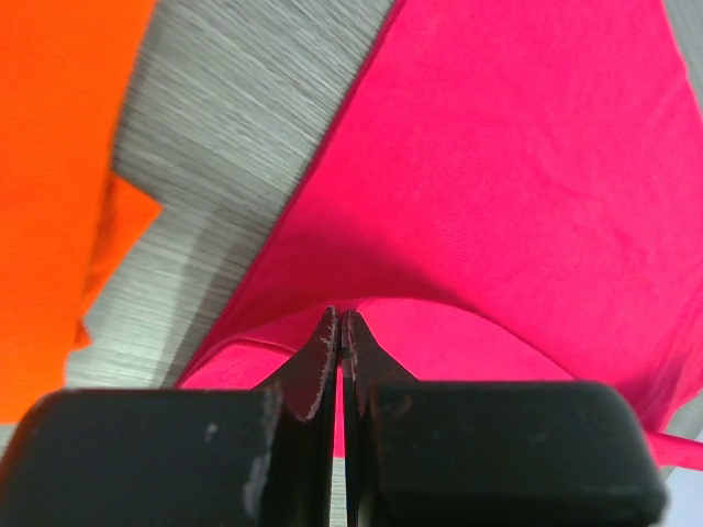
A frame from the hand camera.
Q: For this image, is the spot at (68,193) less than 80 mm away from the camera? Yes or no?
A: no
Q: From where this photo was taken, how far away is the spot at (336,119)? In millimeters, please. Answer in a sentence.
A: The spot at (336,119) lies at roughly 183 mm from the camera.
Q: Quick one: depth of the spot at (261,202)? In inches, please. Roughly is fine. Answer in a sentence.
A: The distance between the lens and the spot at (261,202) is 7 in.
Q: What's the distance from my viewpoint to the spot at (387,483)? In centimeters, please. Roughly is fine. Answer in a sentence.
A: From the lens, the spot at (387,483) is about 3 cm away.
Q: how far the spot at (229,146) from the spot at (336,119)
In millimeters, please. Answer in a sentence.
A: Between the spot at (229,146) and the spot at (336,119), the distance is 47 mm.
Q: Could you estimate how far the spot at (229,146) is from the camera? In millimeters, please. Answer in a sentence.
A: In camera coordinates, the spot at (229,146) has a depth of 165 mm.
